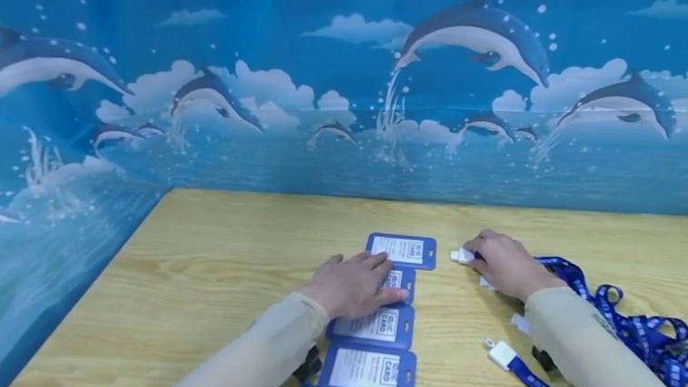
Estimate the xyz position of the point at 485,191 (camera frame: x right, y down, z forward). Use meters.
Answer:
(0.241, -0.003, 0.722)

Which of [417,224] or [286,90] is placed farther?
[417,224]

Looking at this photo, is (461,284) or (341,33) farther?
(461,284)

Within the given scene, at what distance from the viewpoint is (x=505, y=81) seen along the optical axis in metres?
0.540

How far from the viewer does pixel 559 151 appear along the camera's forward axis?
0.617 meters

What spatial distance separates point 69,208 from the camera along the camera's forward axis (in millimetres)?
666

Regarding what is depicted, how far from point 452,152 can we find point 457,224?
0.155 meters

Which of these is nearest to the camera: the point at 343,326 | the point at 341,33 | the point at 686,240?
the point at 341,33

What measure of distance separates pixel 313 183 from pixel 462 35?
40.0 centimetres

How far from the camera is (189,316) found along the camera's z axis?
625mm

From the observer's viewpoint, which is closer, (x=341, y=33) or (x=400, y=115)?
(x=341, y=33)

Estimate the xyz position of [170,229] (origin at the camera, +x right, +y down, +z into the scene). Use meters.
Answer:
(-0.286, 0.064, 0.756)

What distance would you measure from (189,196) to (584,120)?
678 mm

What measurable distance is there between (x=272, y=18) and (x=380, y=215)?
15.74 inches

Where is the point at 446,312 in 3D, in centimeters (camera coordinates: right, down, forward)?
(14.2, 17.9, 60.6)

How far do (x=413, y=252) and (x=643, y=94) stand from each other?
16.06 inches

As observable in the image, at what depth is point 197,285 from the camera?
2.184 feet

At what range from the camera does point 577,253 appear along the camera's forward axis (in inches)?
26.04

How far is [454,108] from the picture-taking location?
58.8 centimetres

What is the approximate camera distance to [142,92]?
641 mm

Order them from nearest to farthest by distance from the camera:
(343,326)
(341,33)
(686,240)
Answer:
(341,33) → (343,326) → (686,240)

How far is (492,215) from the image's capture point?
2.438ft

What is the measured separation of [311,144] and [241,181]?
0.181 meters
